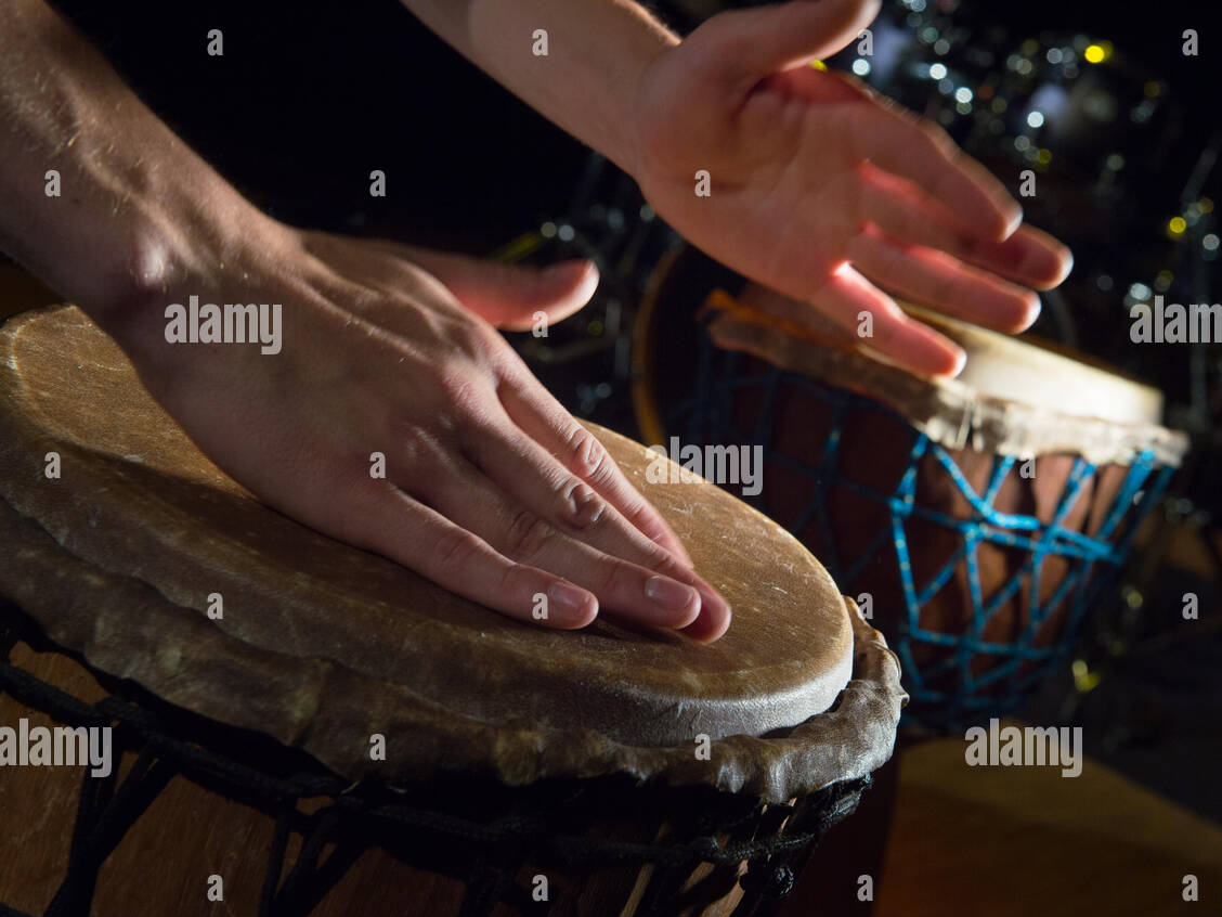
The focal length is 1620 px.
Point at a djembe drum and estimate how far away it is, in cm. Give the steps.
Position in the image: (919, 472)
Endpoints: (639, 315), (1108, 582)
Size in pixels = sqrt((1108 - 639)^2 + (582 - 315)^2) = 540 px
Actual size ≈ 32.0 cm
Distance from the camera = focal length * actual size / size in pixels = 1620 * 32.0 / 540 = 96.0 cm
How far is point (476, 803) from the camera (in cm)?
52.3
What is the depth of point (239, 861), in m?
0.54
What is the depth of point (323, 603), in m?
0.52
